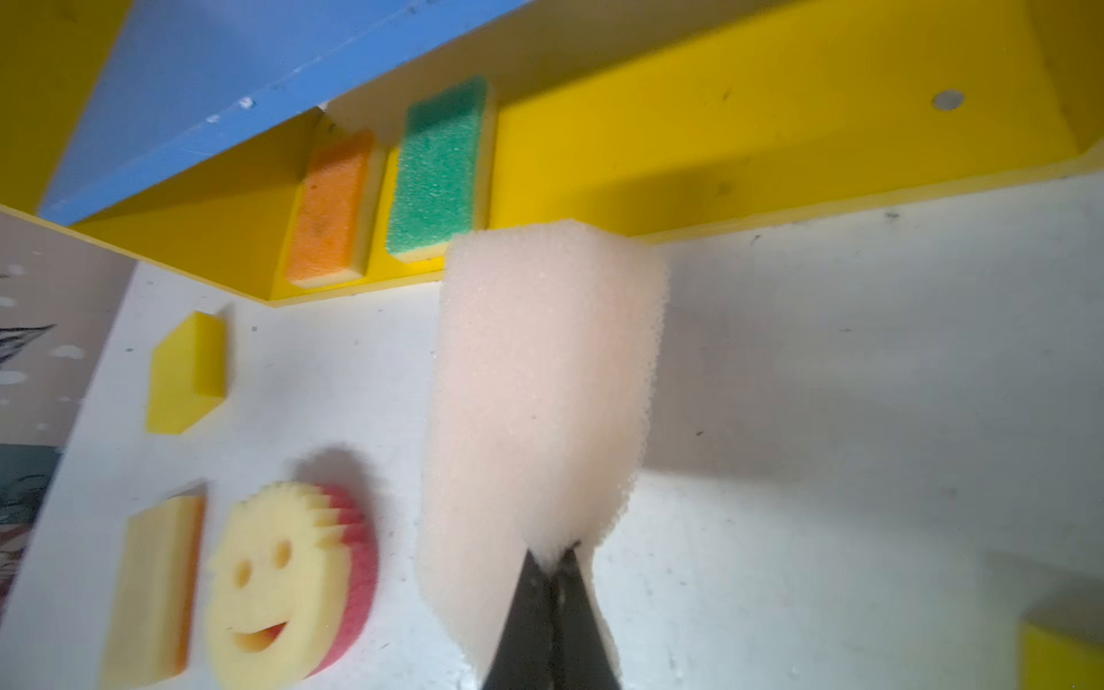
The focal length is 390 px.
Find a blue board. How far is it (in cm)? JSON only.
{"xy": [216, 68], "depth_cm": 16.1}
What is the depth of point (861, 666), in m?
0.138
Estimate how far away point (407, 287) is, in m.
0.288
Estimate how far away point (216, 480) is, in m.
0.324
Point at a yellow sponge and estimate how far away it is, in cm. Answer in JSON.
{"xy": [190, 355], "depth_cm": 34.6}
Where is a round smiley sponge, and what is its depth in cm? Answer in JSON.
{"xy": [296, 559], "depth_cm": 21.4}
